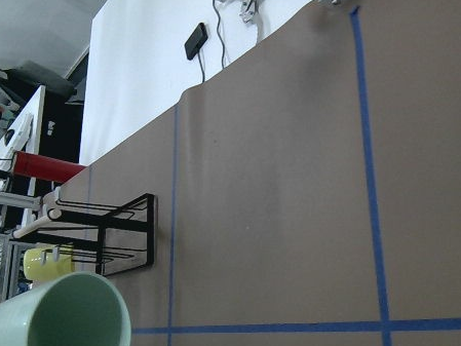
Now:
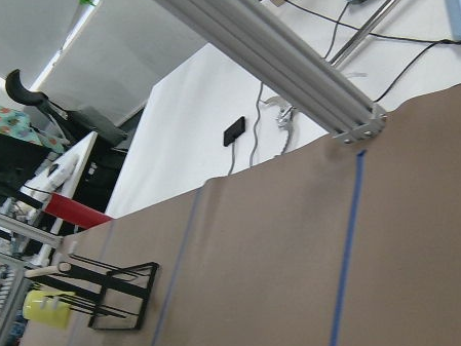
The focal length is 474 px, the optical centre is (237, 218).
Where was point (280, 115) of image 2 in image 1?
[244, 9]
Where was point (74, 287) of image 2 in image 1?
[70, 239]
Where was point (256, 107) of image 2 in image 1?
[213, 8]
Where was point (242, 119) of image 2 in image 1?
[201, 26]
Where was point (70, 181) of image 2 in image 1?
[31, 143]
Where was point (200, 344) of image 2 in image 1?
[221, 259]
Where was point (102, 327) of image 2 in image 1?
[111, 272]
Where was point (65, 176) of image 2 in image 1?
[24, 138]
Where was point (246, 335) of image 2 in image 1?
[270, 236]
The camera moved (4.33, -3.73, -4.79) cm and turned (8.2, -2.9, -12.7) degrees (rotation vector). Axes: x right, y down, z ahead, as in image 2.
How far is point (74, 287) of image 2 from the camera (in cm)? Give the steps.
Same point in image 1: (70, 239)
Lens distortion: small
Corrected for the turn = (70, 239) rotated by (-8.2, 2.9, 12.7) degrees = (87, 272)
Disparity in y = 272 - 287 = -15 px
Pixels from centre = 272 - 218 = 54 px
Depth = (focal length × move down - pixels from centre × move ahead) / disparity = (474 × (-3.73) - 54 × (-4.79)) / (-15) = (-1768.02 - (-258.66)) / (-15) = -1509.36 / (-15) = 100.6 cm
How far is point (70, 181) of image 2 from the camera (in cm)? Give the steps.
Same point in image 1: (31, 143)
Lens distortion: small
Corrected for the turn = (31, 143) rotated by (-8.2, 2.9, 12.7) degrees = (75, 173)
Disparity in y = 173 - 181 = -8 px, too small to triangulate
Depth ≈ 220.7 cm
